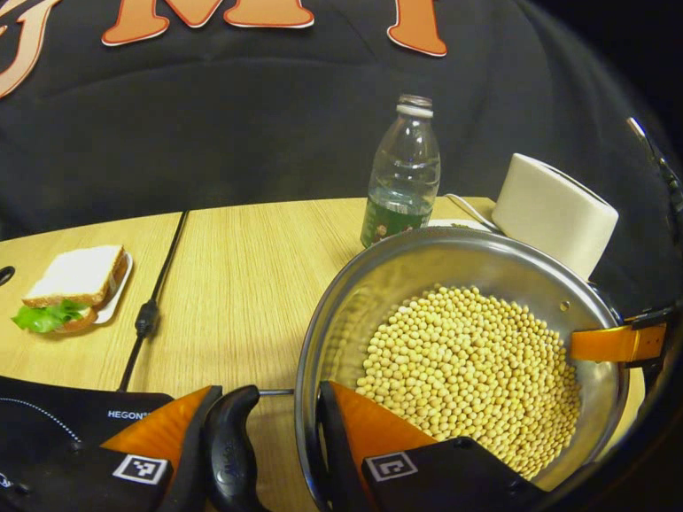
### Say how far the sandwich seen at (76, 287) is from point (444, 216). [cm]
54.9

### How far away does the sandwich seen at (76, 287) sit from the point where this was shot? [cm]
18.6

### I'd like to know how much farther point (444, 216) is than point (222, 404) from where the camera is. [cm]
38.5

### Looking at this photo, what's the depth of point (453, 311)? [cm]
22.7

### Where along the depth axis is point (298, 169), counting from the camera? [cm]
44.3

